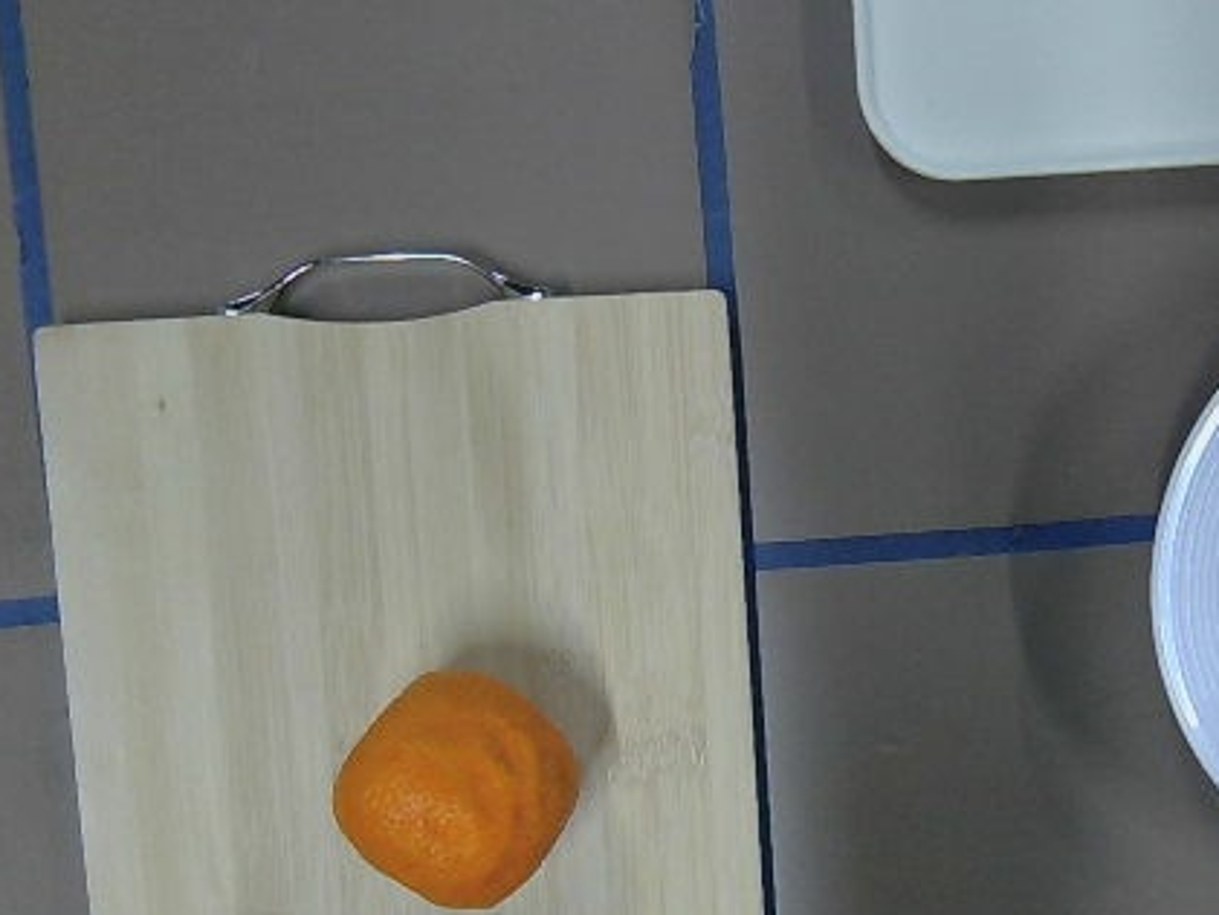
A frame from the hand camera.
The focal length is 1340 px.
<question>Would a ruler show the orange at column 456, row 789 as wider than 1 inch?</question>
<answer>yes</answer>
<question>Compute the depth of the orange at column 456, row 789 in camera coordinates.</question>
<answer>It's about 0.428 metres away.</answer>
